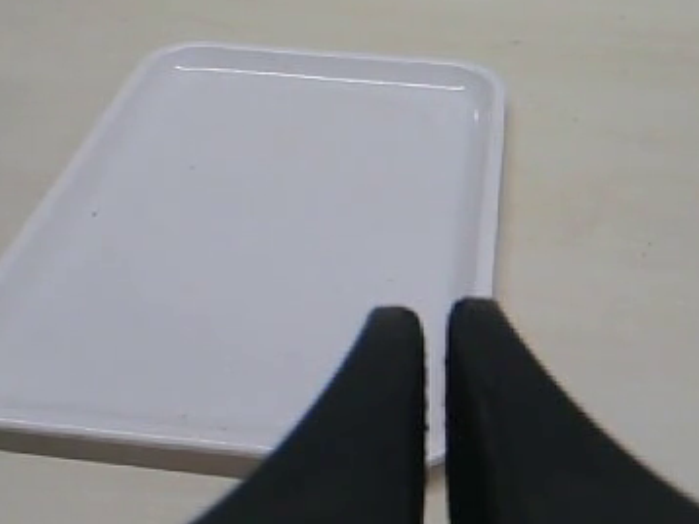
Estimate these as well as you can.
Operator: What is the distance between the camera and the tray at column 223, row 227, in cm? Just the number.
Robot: 43.1
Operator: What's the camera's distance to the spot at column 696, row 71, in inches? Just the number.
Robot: 20.9
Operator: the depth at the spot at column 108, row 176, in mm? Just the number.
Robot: 460
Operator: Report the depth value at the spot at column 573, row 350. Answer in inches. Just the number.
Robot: 14.7
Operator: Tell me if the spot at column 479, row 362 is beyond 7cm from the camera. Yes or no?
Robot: Yes.
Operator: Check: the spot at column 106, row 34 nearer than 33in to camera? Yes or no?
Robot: Yes.
